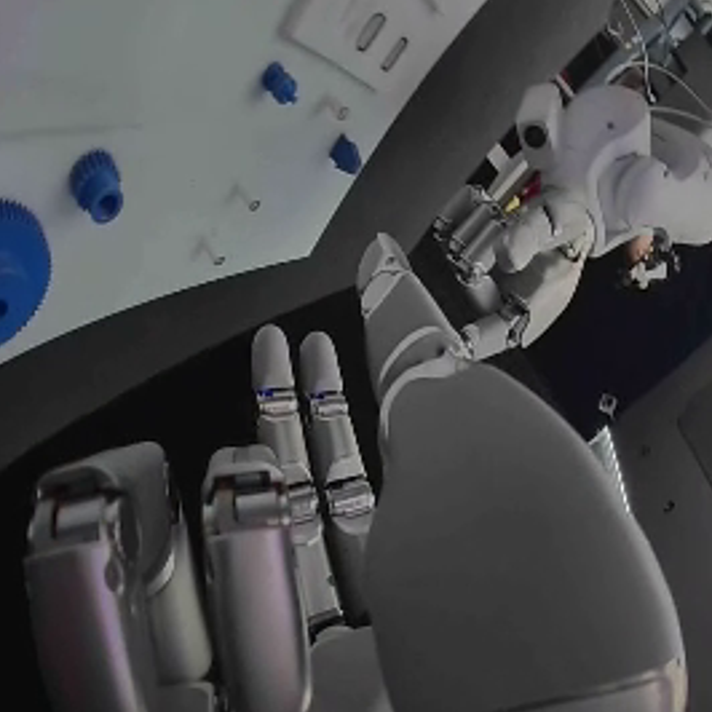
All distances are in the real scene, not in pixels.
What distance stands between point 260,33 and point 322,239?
25.6cm

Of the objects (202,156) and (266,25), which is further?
(202,156)

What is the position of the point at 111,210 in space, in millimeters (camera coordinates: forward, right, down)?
(140, -110, -54)

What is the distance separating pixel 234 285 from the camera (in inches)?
12.86

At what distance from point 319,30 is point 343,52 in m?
0.029

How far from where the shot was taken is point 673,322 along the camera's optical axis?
7.025 feet

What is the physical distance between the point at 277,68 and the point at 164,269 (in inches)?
4.84

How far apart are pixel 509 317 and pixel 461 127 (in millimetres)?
261

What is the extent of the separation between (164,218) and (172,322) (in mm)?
106

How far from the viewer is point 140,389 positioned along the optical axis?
0.306m

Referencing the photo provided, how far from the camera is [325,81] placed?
0.215 meters

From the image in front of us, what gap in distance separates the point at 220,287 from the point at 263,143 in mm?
126

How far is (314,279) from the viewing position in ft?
1.573

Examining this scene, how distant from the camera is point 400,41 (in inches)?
8.59

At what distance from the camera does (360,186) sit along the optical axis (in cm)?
37.9

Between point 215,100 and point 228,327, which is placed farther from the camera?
point 228,327

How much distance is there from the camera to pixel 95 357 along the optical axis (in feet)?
0.731

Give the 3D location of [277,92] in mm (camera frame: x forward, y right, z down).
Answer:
(179, -45, -115)

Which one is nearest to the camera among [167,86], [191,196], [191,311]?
[167,86]

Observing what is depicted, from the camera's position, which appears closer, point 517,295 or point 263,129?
point 263,129

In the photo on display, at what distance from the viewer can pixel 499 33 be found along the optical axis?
12.13 inches

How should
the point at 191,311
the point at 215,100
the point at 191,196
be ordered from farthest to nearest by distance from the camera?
the point at 191,311
the point at 191,196
the point at 215,100

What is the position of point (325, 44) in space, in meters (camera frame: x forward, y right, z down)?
(0.179, -0.022, -0.141)
